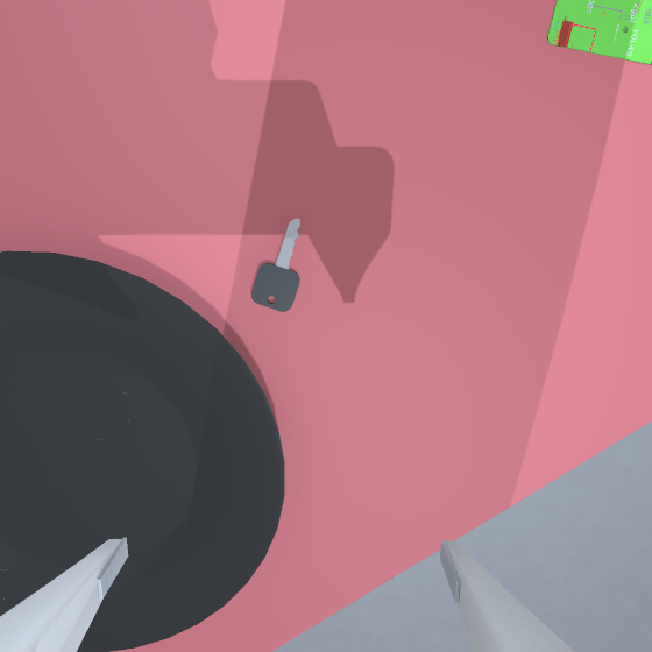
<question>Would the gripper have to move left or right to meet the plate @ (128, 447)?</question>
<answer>Left.</answer>
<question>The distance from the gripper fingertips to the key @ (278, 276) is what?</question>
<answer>12.9 cm.</answer>
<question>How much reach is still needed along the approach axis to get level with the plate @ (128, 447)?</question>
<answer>11.0 cm.</answer>
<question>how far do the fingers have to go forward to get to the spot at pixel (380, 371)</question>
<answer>11.7 cm.</answer>
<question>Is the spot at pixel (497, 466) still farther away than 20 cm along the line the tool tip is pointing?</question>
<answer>No.</answer>
